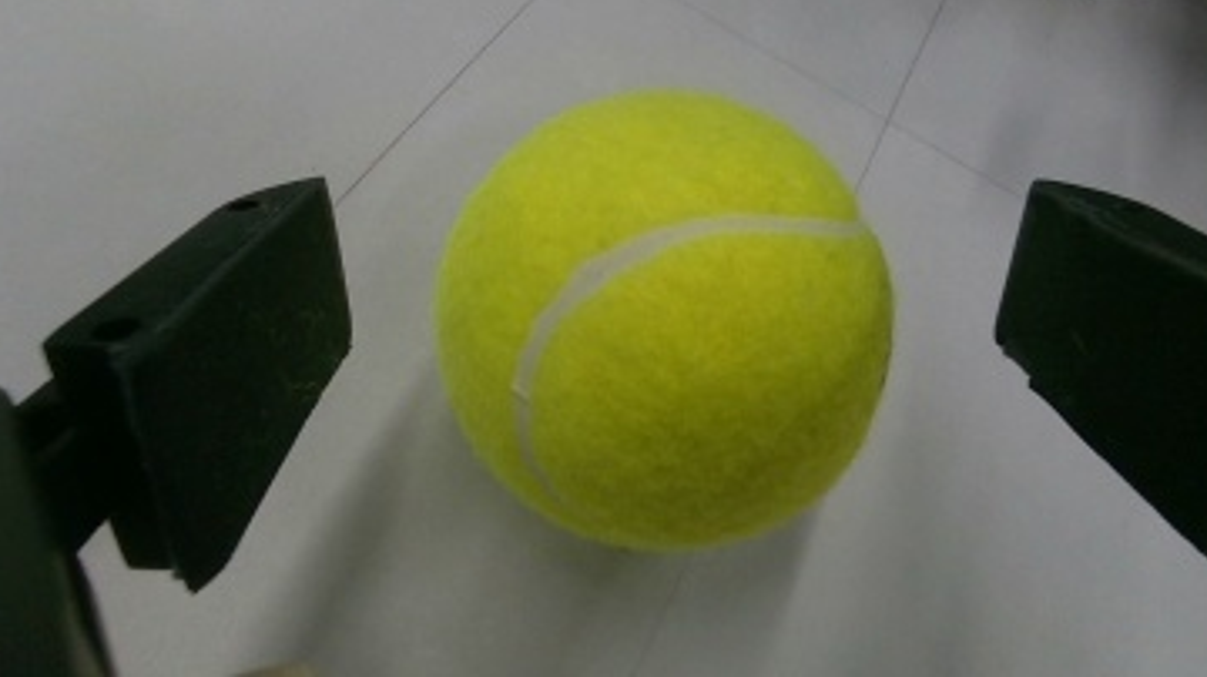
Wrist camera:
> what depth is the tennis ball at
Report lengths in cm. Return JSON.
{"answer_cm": 8.0}
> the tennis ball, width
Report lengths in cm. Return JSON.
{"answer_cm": 5.9}
